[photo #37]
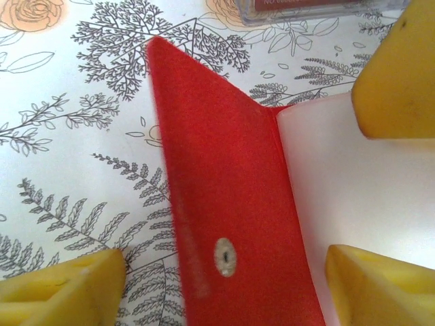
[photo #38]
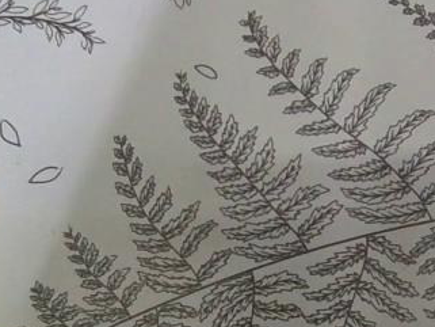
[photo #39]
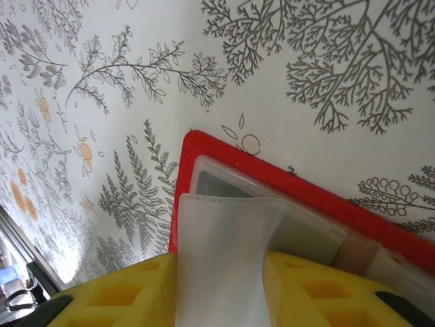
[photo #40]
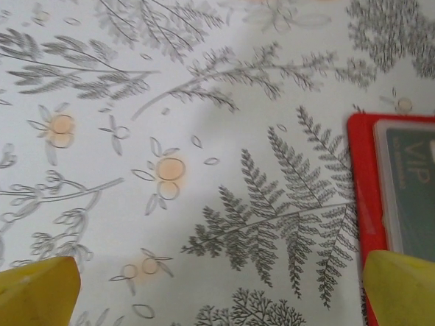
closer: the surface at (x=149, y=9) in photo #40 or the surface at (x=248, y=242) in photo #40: surface at (x=248, y=242) in photo #40
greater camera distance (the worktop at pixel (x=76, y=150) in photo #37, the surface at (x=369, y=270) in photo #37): worktop at pixel (x=76, y=150) in photo #37
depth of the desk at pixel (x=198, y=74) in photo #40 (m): 0.15
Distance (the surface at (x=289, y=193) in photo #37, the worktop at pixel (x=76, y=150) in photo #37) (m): 0.09
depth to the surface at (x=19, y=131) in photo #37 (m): 0.11
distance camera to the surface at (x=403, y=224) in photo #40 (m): 0.13
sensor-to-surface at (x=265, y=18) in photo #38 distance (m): 0.11
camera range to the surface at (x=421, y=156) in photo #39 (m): 0.06
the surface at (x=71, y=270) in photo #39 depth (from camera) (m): 0.27
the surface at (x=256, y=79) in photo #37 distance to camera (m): 0.13
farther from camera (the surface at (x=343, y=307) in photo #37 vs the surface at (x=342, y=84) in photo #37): surface at (x=342, y=84) in photo #37
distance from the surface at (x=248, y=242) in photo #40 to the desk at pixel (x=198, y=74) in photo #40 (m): 0.09
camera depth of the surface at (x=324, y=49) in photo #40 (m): 0.16
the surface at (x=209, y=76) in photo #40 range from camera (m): 0.15
